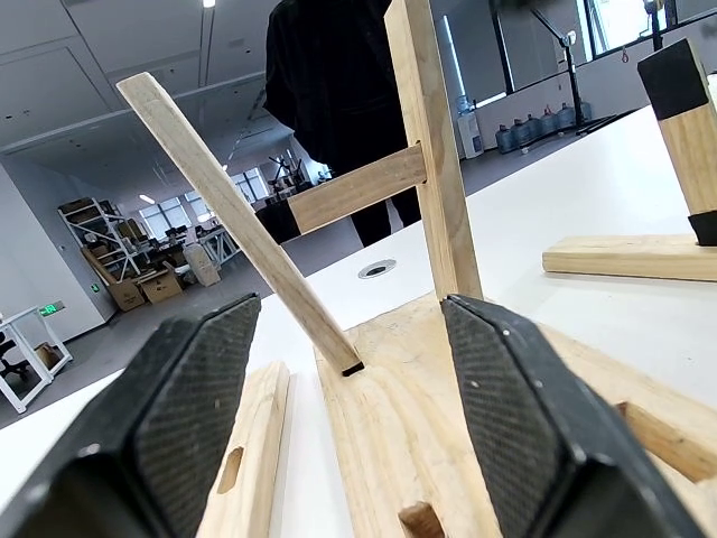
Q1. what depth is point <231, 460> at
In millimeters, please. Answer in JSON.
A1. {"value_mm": 195}

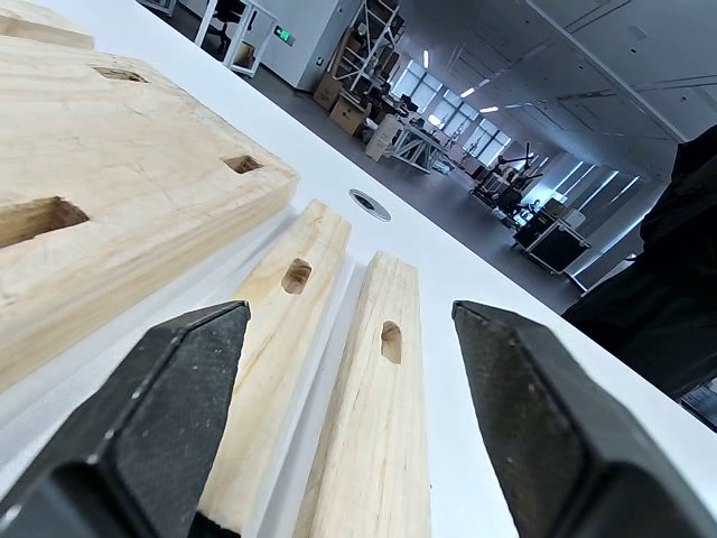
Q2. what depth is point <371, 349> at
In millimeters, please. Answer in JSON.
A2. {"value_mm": 150}

